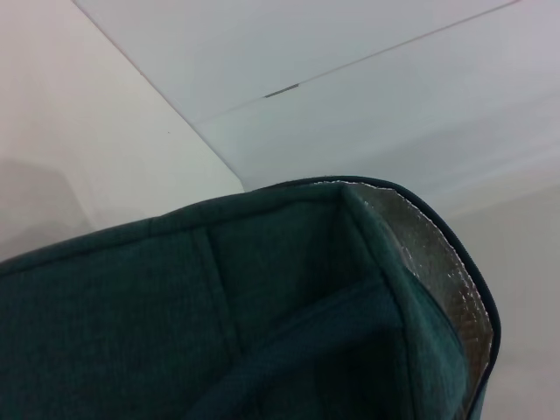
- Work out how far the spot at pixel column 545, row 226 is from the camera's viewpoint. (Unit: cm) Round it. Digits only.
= 147
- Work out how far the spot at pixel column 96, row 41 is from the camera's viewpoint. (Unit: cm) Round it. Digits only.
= 47
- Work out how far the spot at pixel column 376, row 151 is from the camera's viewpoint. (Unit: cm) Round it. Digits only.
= 91
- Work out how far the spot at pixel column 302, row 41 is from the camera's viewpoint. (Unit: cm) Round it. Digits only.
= 57
